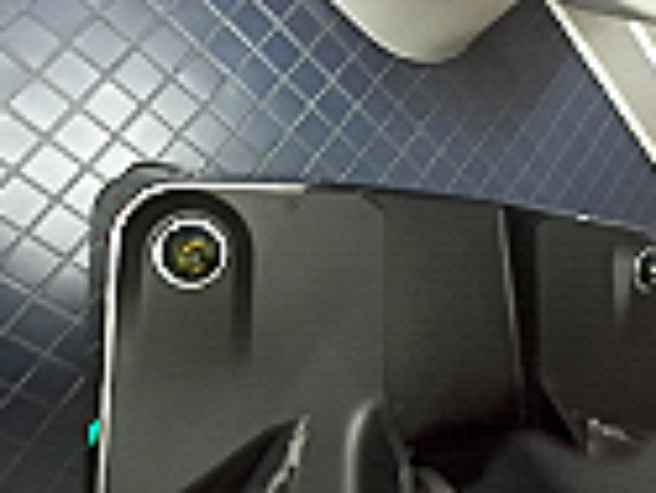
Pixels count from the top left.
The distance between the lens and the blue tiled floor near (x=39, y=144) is 57.3 cm.
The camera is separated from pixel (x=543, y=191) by 84.9 cm.
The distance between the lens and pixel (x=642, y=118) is 90.5 cm.
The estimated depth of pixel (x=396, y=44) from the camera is 69.9 cm.
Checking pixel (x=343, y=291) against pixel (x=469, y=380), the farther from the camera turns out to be pixel (x=469, y=380).
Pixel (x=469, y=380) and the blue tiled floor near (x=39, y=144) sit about 55.9 cm from each other.
